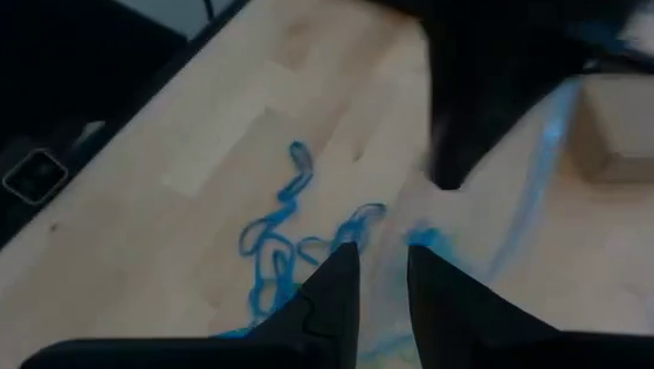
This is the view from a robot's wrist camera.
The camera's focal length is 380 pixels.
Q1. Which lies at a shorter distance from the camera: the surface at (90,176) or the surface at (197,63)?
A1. the surface at (90,176)

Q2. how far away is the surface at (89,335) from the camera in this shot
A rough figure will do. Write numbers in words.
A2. thirty-two centimetres

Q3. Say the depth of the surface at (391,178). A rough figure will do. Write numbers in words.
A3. forty centimetres

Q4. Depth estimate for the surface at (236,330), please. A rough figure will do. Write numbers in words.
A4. thirty-two centimetres

